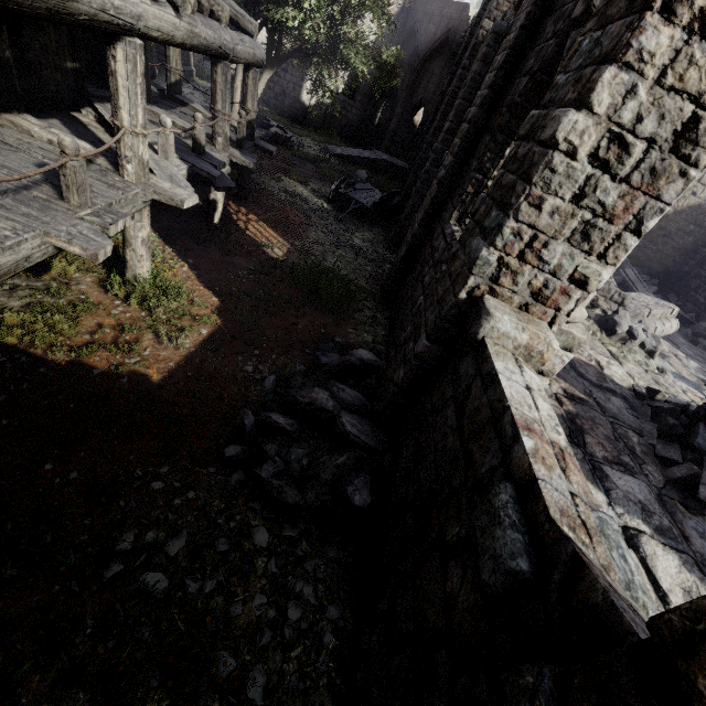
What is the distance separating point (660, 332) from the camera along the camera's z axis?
11.2 m

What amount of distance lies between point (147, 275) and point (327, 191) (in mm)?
11913

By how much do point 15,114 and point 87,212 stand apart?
260cm

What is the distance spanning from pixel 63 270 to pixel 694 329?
2074 centimetres

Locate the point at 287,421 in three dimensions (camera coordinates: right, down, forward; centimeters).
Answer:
(-96, 100, 514)

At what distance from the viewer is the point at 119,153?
17.2ft

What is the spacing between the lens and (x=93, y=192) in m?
4.80

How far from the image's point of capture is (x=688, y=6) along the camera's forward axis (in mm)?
2637

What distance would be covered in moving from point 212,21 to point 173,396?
737 cm

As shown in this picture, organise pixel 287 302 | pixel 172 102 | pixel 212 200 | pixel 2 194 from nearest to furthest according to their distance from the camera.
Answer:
pixel 2 194 < pixel 287 302 < pixel 212 200 < pixel 172 102

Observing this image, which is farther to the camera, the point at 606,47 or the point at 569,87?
the point at 569,87

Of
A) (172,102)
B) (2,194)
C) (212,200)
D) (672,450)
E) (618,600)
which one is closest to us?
(618,600)

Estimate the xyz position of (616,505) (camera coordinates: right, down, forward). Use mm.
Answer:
(3010, 1748, 4039)

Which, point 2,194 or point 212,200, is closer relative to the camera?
point 2,194

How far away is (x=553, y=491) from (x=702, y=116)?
11.1 ft

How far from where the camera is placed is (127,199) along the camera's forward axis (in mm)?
5129

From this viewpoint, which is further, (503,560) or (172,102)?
(172,102)

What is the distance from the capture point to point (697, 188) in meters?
16.1

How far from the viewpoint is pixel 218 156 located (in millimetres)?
8453

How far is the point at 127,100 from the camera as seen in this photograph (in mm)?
4852

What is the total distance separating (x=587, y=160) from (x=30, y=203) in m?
5.92

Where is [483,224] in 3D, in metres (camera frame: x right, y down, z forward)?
(1.56, -1.54, 4.22)

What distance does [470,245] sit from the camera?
14.4 feet
